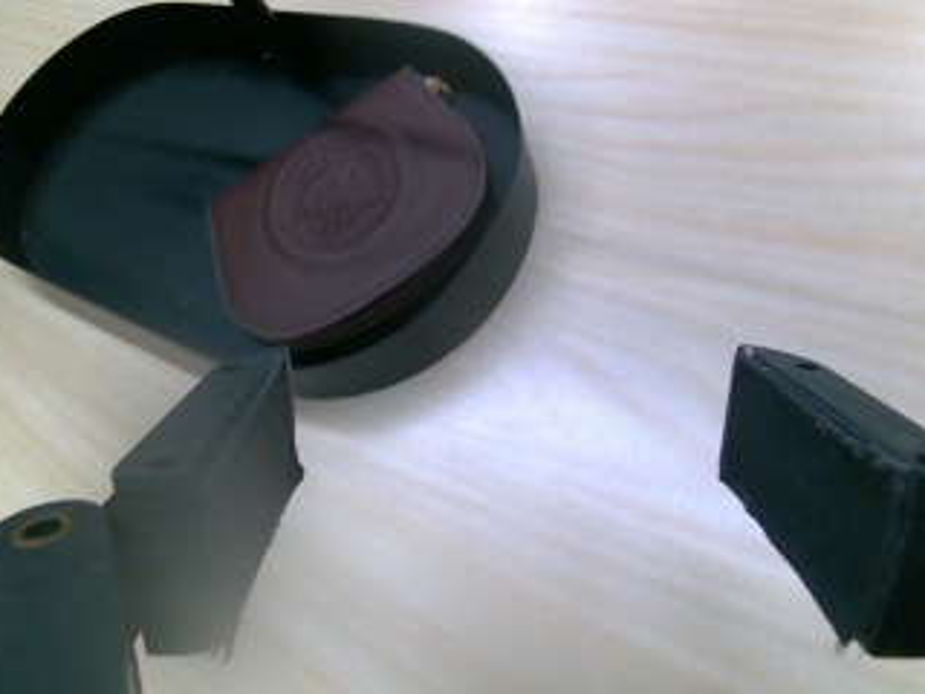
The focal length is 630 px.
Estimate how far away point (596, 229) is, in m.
0.221
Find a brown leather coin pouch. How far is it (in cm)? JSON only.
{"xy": [339, 224], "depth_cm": 21.9}
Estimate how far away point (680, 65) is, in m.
0.239
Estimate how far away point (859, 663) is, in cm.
14.9
